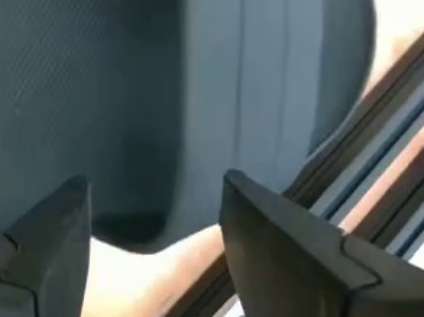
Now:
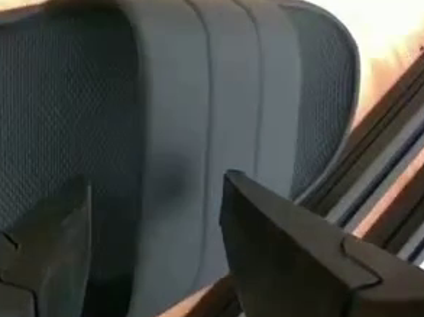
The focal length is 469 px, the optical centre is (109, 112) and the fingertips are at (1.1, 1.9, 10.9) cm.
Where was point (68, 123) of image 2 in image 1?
[109, 63]
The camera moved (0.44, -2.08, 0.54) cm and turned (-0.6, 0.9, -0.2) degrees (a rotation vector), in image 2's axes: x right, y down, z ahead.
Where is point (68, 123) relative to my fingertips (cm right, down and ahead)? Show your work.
In image 1: (109, 63)
Lens distortion: small
With the camera's turn undone = (109, 63) rotated by (0.6, -0.9, 0.2) degrees = (102, 58)
Disparity in y = 58 - 123 = -65 px
Pixels from centre = 58 - 112 = -54 px
Depth = (focal length * move down - pixels from centre * move ahead) / disparity = (469 * (-2.08) - (-54) * 0.54) / (-65) = (-975.52 - (-29.16)) / (-65) = -946.36 / (-65) = 14.6 cm
Right of the camera = (x - centre x) * depth / focal length = (68 - 109) * 14.6 / 469 = -1.3 cm
Down from the camera = (y - centre y) * depth / focal length = (123 - 112) * 14.6 / 469 = 0.3 cm
Offset = (right, down, depth) - fingertips = (-1.3, 0.3, 14.6) - (1.1, 1.9, 10.9) = (-2.4, -1.6, 3.7) cm
Between the fingers? no
